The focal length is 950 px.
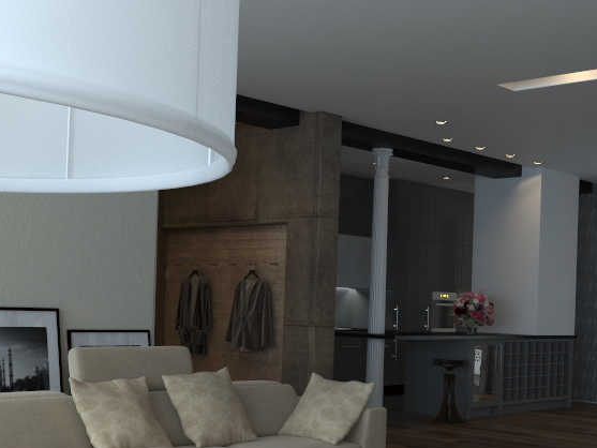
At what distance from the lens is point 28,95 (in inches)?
25.0

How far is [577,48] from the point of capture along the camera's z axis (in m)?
6.34

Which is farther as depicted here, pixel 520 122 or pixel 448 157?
pixel 448 157

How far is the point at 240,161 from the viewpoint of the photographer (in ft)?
31.4

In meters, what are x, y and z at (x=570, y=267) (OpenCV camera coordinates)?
(3.48, 0.55, 11.96)

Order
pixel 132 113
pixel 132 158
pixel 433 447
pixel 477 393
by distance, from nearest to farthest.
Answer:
1. pixel 132 113
2. pixel 132 158
3. pixel 433 447
4. pixel 477 393

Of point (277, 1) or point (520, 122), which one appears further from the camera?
point (520, 122)

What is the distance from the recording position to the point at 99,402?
16.5 ft

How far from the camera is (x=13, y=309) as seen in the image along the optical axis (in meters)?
6.58

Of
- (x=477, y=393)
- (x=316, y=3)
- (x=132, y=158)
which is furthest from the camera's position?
(x=477, y=393)

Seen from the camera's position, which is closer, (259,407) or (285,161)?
(259,407)

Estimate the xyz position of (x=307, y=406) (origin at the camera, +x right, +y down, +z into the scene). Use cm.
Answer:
(5, 115, 594)

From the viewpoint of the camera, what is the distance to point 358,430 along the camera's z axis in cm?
584

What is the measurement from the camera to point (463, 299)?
35.9ft

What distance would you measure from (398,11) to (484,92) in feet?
7.21

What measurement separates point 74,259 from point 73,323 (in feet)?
1.49

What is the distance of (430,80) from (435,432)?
363 cm

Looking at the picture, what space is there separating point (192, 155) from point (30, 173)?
0.26 meters

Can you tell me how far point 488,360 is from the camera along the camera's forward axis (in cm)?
1068

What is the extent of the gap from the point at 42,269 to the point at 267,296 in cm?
284

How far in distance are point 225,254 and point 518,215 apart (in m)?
3.98

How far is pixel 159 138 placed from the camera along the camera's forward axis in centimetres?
114

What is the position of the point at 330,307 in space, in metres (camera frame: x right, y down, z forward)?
(0.30, 0.77, 8.80)
